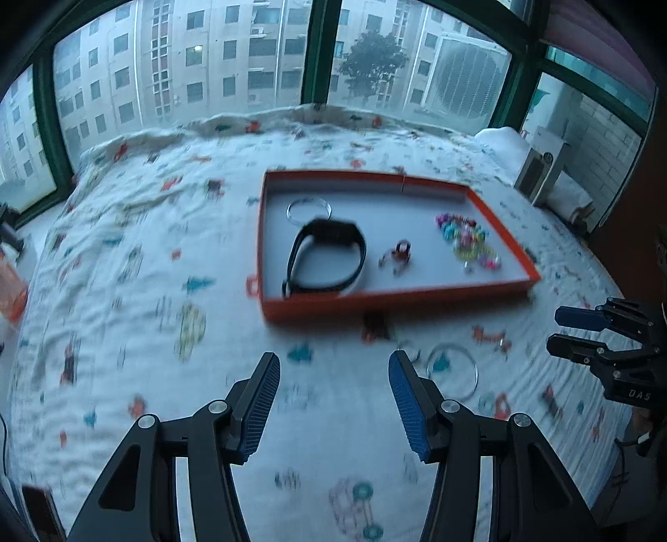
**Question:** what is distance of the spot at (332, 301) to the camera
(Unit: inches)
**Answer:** From the lens, the spot at (332, 301) is about 7.1 inches away.

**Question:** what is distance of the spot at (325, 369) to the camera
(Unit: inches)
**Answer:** From the lens, the spot at (325, 369) is about 6.9 inches away.

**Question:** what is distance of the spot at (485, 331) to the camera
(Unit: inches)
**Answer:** From the lens, the spot at (485, 331) is about 8.2 inches away.

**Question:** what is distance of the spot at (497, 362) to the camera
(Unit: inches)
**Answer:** From the lens, the spot at (497, 362) is about 7.5 inches away.

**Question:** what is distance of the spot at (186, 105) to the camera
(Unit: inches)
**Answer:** From the lens, the spot at (186, 105) is about 13.8 inches away.

